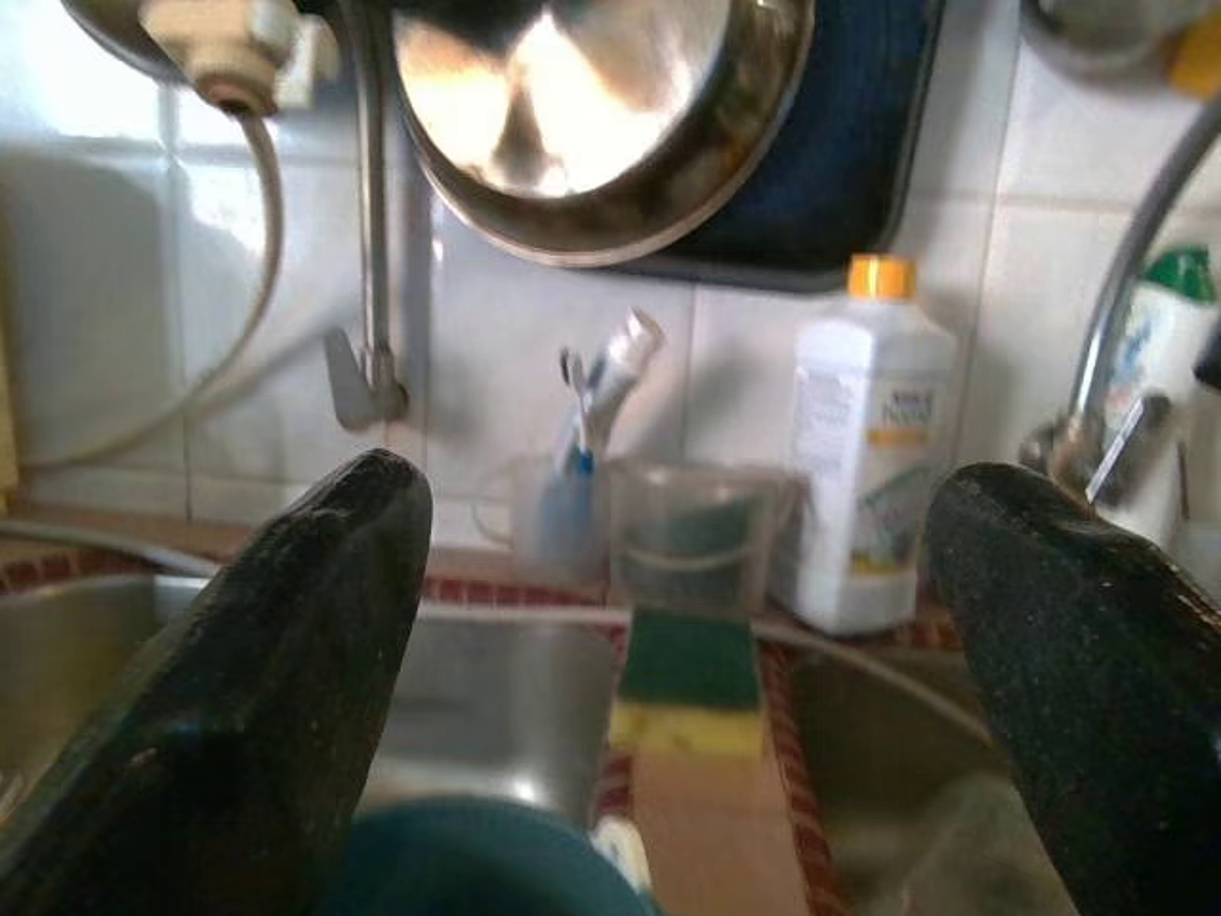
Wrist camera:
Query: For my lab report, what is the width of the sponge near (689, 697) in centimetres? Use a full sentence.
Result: For the sponge near (689, 697), the width is 6.6 centimetres.
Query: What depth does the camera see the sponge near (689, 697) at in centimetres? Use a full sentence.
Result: The sponge near (689, 697) sits 35.2 centimetres from the camera.
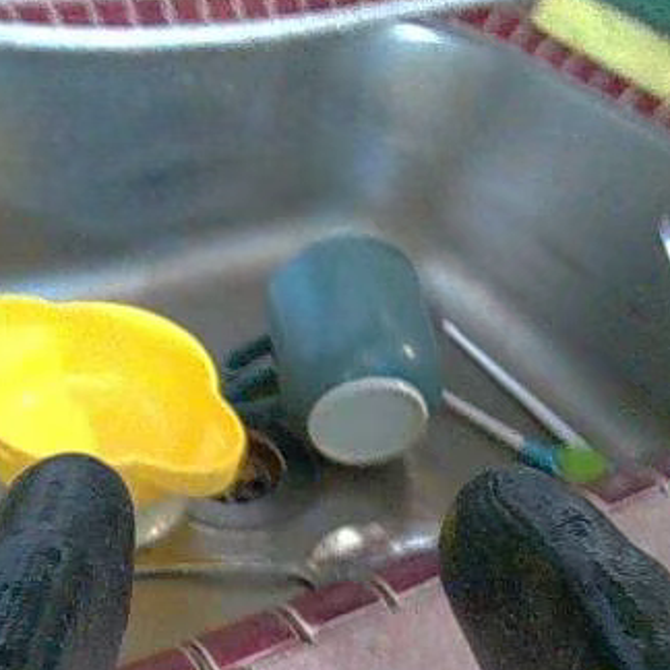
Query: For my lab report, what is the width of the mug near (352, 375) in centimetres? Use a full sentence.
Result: For the mug near (352, 375), the width is 10.0 centimetres.
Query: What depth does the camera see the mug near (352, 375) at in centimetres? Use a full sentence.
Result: The mug near (352, 375) sits 36.8 centimetres from the camera.
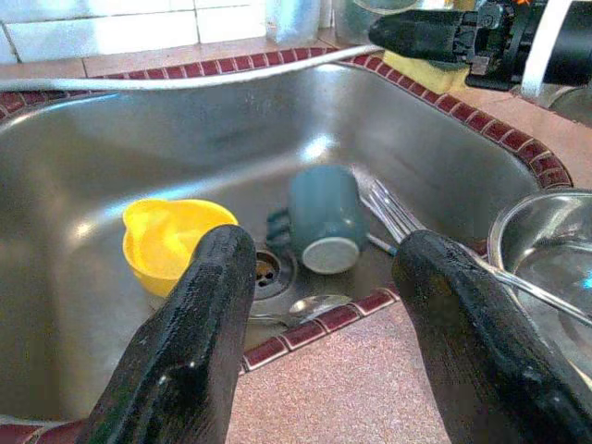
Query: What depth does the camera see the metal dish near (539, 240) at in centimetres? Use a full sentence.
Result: The metal dish near (539, 240) sits 20.2 centimetres from the camera.
